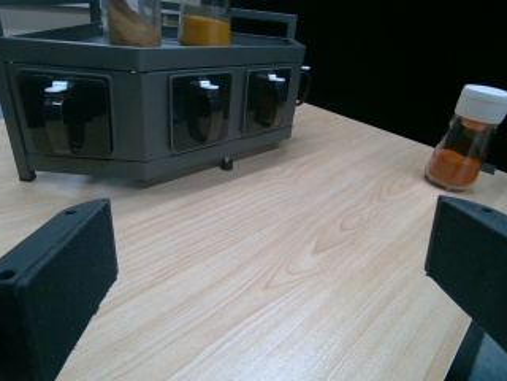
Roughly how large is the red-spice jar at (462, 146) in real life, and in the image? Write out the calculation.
Real span ≈ 14.3 cm
Edges: (443, 187), (491, 87)
Apparent span = √((491 − 443)² + (187 − 87)²) = 111 px
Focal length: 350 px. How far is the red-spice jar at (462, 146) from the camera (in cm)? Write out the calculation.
Depth = focal length × real span ÷ apparent span = 350 × 14.3 ÷ 111 = 45.1 cm
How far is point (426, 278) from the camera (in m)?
0.321
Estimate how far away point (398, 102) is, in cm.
102.0
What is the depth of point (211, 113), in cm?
38.8
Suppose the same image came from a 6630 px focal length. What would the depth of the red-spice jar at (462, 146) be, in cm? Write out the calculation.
Depth = focal length × real span ÷ apparent span = 6630 × 14.3 ÷ 111 = 854.1 cm
